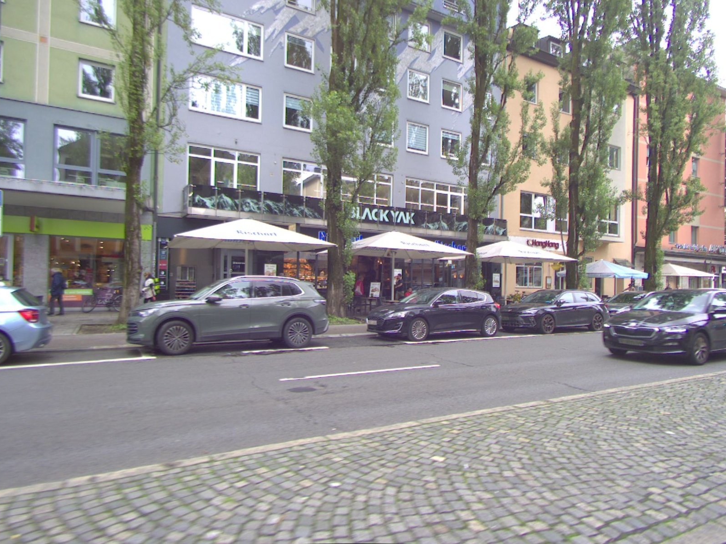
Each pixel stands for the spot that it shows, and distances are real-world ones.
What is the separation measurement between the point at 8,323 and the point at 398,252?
1693cm

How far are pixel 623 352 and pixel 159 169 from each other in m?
18.2

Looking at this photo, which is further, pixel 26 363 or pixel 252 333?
pixel 252 333

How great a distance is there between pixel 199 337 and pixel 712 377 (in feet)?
29.4

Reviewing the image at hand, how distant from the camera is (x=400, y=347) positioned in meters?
10.2

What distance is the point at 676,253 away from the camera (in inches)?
1421

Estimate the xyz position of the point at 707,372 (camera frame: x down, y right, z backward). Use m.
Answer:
(1.47, 5.26, -6.85)

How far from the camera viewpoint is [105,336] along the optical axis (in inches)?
438

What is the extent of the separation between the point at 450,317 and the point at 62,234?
15463mm

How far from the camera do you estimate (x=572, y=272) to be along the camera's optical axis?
23.7 m

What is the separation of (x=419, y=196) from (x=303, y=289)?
22739mm

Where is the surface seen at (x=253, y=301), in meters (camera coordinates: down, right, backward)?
(0.63, -2.46, -10.00)

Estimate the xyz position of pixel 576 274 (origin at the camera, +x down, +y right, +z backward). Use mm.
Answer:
(124, 11413, -24055)

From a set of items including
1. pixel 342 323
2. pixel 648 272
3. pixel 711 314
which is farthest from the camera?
pixel 648 272

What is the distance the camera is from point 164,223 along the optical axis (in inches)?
752

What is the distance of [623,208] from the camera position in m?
35.1

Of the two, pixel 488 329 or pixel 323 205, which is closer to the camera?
pixel 488 329

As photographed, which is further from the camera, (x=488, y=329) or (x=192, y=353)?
(x=488, y=329)

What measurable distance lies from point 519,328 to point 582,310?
2.84m

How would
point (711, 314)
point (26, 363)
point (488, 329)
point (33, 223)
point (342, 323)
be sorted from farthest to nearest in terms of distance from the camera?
point (33, 223)
point (342, 323)
point (488, 329)
point (711, 314)
point (26, 363)

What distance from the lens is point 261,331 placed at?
1007 cm

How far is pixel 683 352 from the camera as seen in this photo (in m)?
9.72

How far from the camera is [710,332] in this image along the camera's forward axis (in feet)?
29.8
